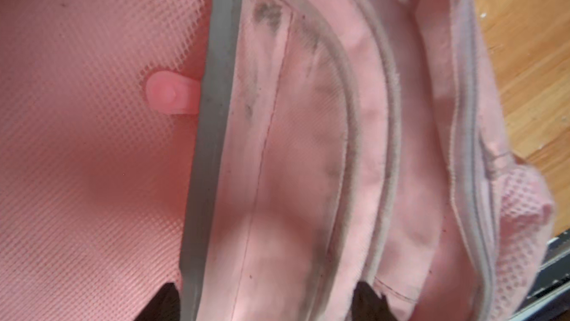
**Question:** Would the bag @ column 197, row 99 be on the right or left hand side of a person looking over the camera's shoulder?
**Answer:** left

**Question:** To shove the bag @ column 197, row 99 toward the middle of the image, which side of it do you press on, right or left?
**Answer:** left

